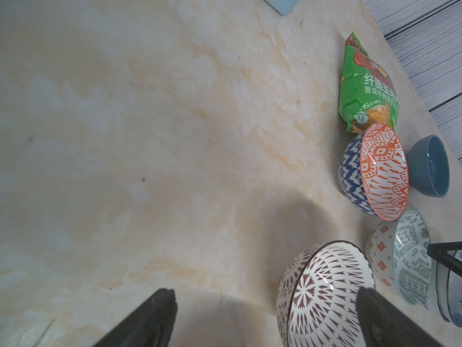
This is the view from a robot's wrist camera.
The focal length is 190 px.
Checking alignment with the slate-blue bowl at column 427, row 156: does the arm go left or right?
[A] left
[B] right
[B]
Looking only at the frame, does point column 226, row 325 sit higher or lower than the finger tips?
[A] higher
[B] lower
[B]
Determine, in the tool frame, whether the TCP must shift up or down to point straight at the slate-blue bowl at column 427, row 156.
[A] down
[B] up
[A]
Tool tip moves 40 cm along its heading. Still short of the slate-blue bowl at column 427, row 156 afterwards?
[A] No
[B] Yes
[A]
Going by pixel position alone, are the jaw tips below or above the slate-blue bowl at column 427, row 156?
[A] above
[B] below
[B]
